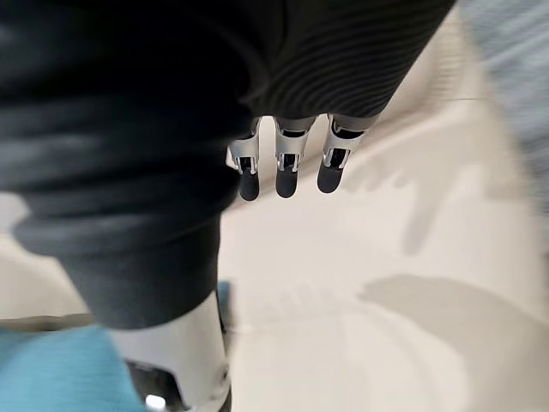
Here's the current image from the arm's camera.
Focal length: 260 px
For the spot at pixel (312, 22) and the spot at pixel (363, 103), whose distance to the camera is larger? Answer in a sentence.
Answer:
Given the spot at pixel (312, 22) and the spot at pixel (363, 103), the farther one from the lens is the spot at pixel (363, 103).
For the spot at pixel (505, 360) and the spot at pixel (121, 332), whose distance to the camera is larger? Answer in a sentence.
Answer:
Given the spot at pixel (505, 360) and the spot at pixel (121, 332), the farther one from the lens is the spot at pixel (505, 360).
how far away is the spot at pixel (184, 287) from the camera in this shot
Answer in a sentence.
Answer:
The distance from the camera to the spot at pixel (184, 287) is 6.0 cm.
